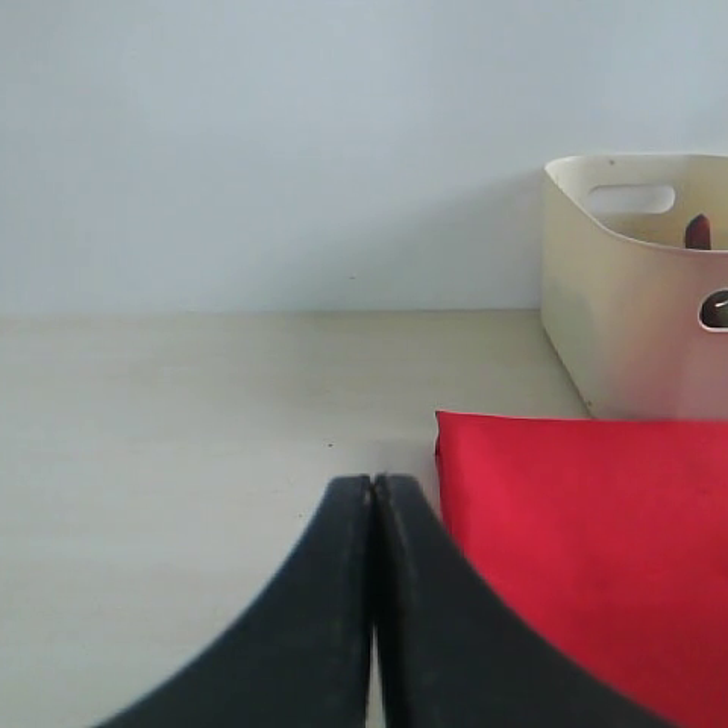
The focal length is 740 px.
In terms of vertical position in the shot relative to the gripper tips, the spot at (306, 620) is further down.
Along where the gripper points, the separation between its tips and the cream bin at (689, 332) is 33.5 centimetres.
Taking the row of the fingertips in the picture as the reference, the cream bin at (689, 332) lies above it.
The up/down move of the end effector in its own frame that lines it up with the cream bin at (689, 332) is 9.3 centimetres down.
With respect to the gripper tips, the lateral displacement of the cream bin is 19.8 centimetres right.
